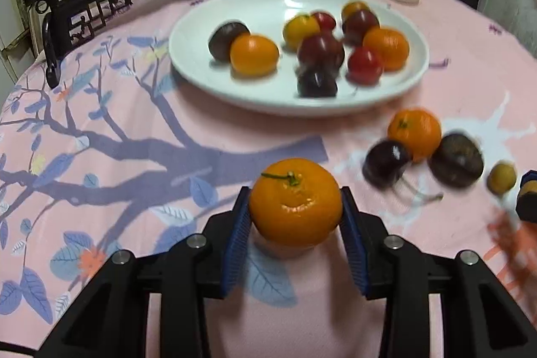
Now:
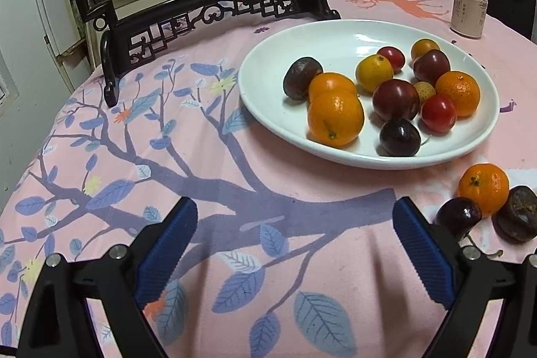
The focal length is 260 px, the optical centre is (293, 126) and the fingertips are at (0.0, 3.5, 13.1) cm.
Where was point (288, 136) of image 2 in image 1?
[214, 91]
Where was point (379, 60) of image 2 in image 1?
[305, 19]
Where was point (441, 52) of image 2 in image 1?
[370, 12]
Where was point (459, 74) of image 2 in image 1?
[387, 30]
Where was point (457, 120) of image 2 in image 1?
[385, 71]
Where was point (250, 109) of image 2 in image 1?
[179, 70]
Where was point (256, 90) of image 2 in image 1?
[185, 53]
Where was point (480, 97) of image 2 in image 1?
[409, 50]
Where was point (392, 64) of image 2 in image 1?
[321, 26]
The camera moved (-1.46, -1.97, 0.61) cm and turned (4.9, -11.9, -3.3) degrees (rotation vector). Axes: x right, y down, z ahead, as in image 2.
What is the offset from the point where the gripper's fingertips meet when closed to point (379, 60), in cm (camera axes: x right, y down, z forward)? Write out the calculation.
Match in image 1: (305, 19)
Lens distortion: too large to triangulate
Depth by eye ~ 22.3 cm
Right of the camera ~ 7.8 cm
Down from the camera ~ -6.0 cm
From the fingertips = (right, down, depth) - fingertips = (7.8, -6.0, 22.3) - (0.0, 3.5, 13.1) = (7.8, -9.5, 9.2) cm
Between the fingers? no
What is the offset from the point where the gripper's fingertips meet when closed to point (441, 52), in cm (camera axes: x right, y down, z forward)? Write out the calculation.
Match in image 1: (370, 12)
Lens distortion: too large to triangulate
Depth by eye ~ 22.6 cm
Right of the camera ~ 15.0 cm
Down from the camera ~ -7.5 cm
From the fingertips = (right, down, depth) - fingertips = (15.0, -7.5, 22.6) - (0.0, 3.5, 13.1) = (15.0, -11.0, 9.5) cm
Between the fingers? no
